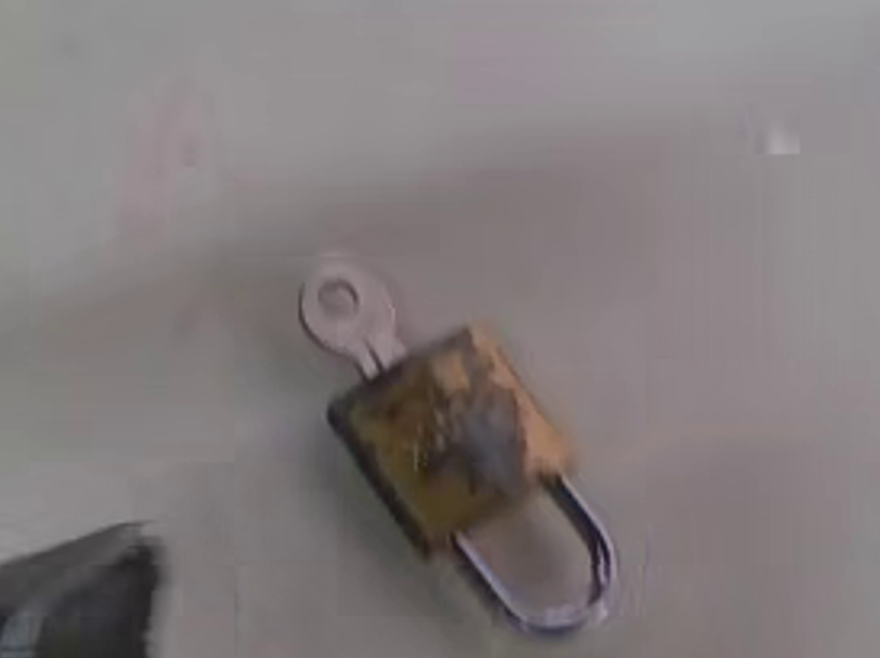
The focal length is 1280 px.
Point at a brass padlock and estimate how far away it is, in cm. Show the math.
Location: (444, 431)
Edge pixels: (329, 267), (584, 625)
Apparent size = sqrt((584 - 329)^2 + (625 - 267)^2) = 440 px
Real size ≈ 5.8 cm
Distance from the camera = focal length * real size / apparent size = 1280 * 5.8 / 440 = 16.9 cm
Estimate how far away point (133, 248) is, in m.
0.169
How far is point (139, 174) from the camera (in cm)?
17.3
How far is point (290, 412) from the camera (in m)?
0.160
